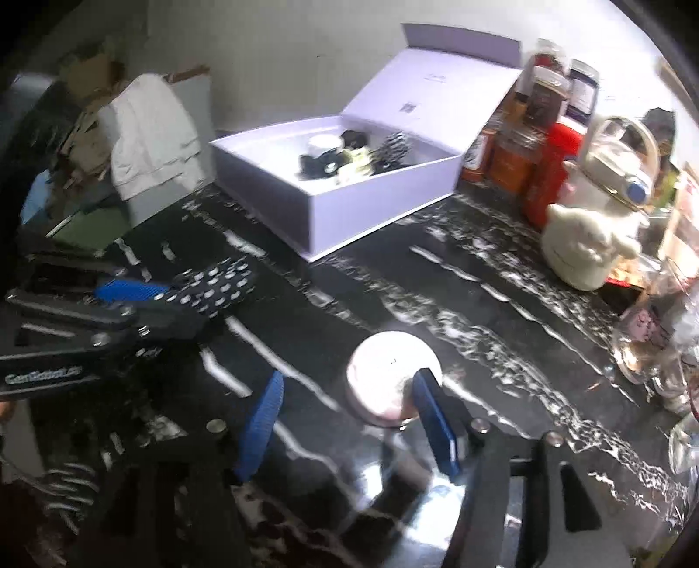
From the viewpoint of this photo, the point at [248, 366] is 149 mm away.
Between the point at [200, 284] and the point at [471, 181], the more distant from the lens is the point at [471, 181].
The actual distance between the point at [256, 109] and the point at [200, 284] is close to 929 mm.
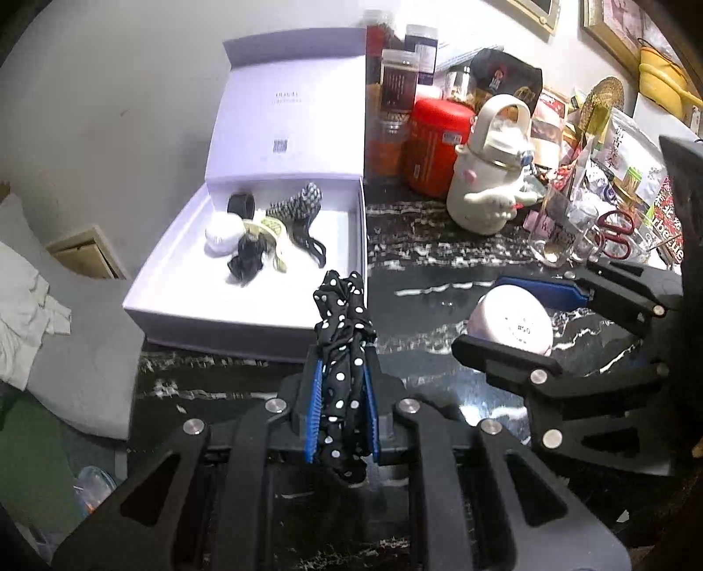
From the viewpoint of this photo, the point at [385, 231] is 352 mm away.
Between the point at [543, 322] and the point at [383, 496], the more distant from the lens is the point at [383, 496].
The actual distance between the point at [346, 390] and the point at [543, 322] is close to 108 mm.
